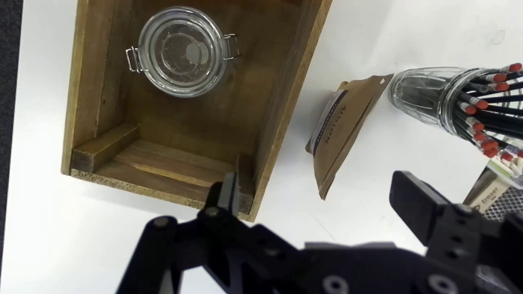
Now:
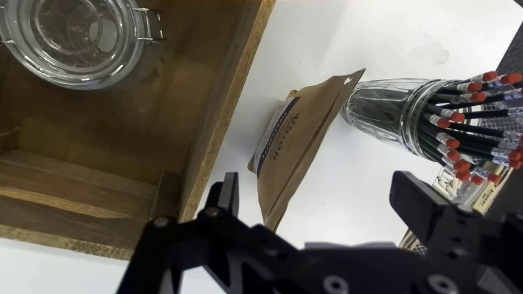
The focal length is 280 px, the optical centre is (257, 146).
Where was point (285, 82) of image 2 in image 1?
[336, 75]
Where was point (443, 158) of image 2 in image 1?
[472, 138]
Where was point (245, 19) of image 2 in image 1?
[301, 33]
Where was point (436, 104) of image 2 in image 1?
[468, 92]
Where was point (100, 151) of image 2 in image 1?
[193, 139]
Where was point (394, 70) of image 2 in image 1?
[444, 55]
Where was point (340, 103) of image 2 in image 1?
[376, 98]
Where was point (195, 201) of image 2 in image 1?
[267, 174]
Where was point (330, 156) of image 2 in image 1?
[380, 138]
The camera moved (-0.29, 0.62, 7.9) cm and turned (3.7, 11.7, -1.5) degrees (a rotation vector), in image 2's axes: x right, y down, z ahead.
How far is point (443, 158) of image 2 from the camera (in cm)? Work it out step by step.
In image 1: (472, 138)
Lens distortion: small
Corrected for the turn = (472, 138) rotated by (-3.7, -11.7, 1.5) degrees = (392, 160)
Disparity in x = 392 - 443 = -51 px
Pixels from centre = 392 - 257 = 135 px
Depth = (focal length × move right - pixels from centre × move ahead) / disparity = (280 × (-0.29) - 135 × 7.9) / (-51) = (-81.2 - 1066.5) / (-51) = -1147.7 / (-51) = 22.5 cm
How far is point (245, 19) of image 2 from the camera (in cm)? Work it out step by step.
In image 1: (301, 33)
Lens distortion: small
Corrected for the turn = (301, 33) rotated by (-3.7, -11.7, 1.5) degrees = (246, 55)
Disparity in y = 55 - 19 = 36 px
Pixels from centre = 55 - 146 = -91 px
Depth = (focal length × move down - pixels from centre × move ahead) / disparity = (280 × 0.62 - (-91) × 7.9) / 36 = (173.6 - (-718.9)) / 36 = 892.5 / 36 = 24.8 cm
